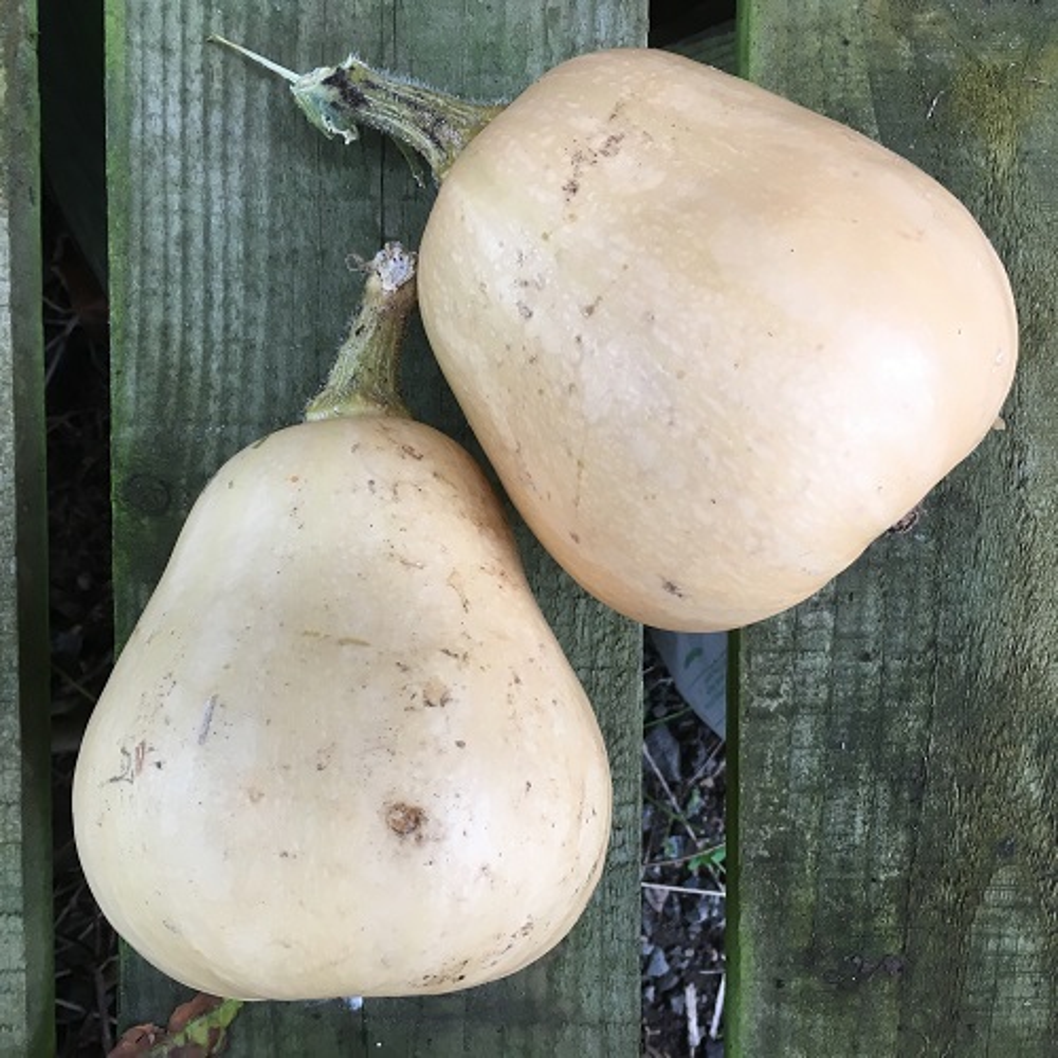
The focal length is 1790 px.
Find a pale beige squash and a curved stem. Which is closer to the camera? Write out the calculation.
Pale beige squash: at (692, 322), depth ~ 36.4 cm
Curved stem: at (384, 106), depth ~ 40.6 cm
Comparison: 36.4 < 40.6
Answer: pale beige squash
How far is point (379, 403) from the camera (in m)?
0.411
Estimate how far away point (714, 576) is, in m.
0.380
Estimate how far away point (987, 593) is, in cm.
44.1
